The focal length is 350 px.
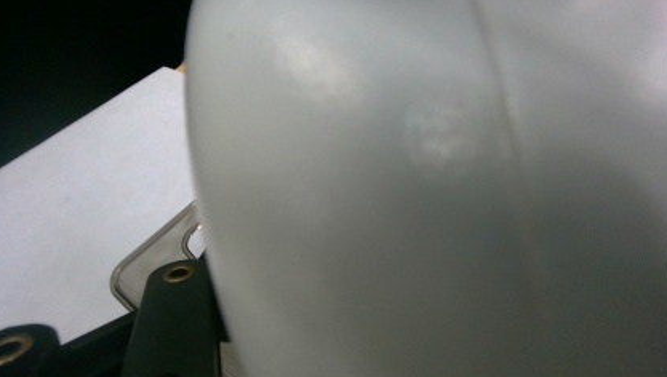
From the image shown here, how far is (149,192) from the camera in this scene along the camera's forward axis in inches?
11.45

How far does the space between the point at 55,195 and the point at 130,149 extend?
2.77 inches

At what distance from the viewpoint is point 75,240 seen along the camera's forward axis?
26.4 cm

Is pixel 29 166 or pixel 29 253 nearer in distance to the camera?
pixel 29 253

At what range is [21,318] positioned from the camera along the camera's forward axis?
0.749 feet

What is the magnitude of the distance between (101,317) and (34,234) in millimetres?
105

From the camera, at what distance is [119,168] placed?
31.0 cm

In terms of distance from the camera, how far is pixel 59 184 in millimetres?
301

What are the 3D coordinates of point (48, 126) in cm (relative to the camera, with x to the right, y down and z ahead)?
(-34.9, -7.6, 42.3)

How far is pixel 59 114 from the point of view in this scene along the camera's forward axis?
42.5 centimetres

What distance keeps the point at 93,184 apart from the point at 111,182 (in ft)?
0.049

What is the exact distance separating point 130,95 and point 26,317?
0.240 metres

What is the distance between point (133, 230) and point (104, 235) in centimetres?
2.2

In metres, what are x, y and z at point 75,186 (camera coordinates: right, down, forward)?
(-0.223, -0.002, 0.299)

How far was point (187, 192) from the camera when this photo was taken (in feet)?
0.949

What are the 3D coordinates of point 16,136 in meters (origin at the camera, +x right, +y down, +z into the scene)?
(-0.380, -0.063, 0.415)

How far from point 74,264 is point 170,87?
0.703ft

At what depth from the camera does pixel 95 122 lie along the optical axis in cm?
35.2

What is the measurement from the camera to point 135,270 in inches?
6.47
